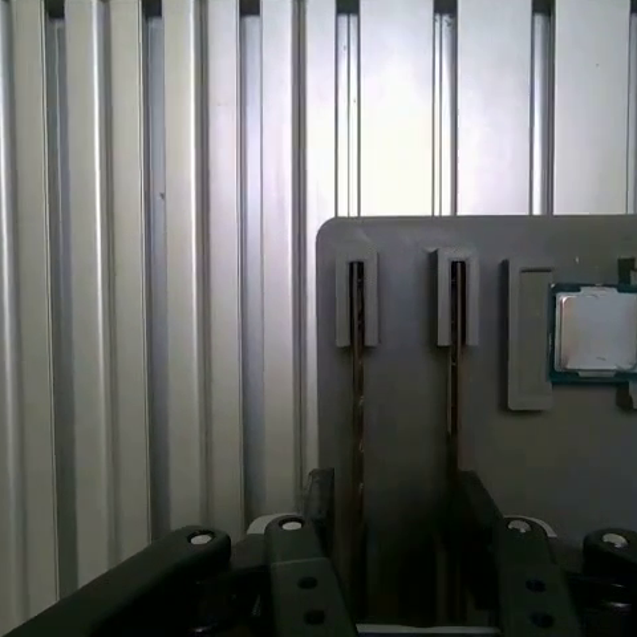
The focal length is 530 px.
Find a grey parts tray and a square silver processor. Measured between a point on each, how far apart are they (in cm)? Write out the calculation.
Grey parts tray: pixel (577, 457), depth ~ 20.9 cm
Square silver processor: pixel (599, 335), depth ~ 19.5 cm
Offset in the image plane ~ 4.9 cm
Depth offset = 20.9 - 19.5 = 1.4 cm
Total distance = sqrt(offset in the image plane**2 + depth offset**2) = sqrt(4.9**2 + 1.4**2) = 5.1 cm
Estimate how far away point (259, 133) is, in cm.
21.3
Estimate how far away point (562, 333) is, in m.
0.20
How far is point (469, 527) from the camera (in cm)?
12.6
